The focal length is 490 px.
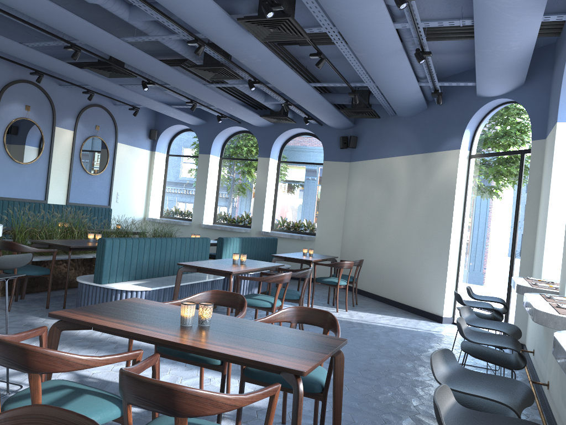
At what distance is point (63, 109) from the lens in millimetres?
9839

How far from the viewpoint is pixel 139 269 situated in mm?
5815

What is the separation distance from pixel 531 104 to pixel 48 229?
704cm

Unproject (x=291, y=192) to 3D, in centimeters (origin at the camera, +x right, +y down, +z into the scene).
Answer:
(19, -46, 1158)

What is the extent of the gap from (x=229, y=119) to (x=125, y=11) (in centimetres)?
588

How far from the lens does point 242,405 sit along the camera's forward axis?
5.84 ft

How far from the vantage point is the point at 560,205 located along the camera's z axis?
5.19 meters

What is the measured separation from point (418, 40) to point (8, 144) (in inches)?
286

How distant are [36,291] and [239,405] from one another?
587cm

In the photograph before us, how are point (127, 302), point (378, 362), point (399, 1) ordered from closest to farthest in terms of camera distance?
1. point (127, 302)
2. point (399, 1)
3. point (378, 362)

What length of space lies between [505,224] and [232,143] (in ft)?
23.6

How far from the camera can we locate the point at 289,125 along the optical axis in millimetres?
11137

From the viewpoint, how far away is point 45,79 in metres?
9.38

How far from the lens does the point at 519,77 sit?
6.16m

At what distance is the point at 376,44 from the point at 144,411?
171 inches

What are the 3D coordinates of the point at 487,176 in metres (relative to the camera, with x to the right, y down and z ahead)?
(3.02, -0.53, 7.24)

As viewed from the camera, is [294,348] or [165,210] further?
[165,210]

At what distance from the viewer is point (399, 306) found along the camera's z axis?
8.47 metres

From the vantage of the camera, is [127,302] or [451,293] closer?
[127,302]

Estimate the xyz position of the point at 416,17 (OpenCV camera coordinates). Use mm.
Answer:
(1328, -1939, 4877)

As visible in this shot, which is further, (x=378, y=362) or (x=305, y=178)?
(x=305, y=178)

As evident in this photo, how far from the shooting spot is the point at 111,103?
1107cm

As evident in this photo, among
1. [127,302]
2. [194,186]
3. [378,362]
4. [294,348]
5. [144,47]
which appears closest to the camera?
[294,348]
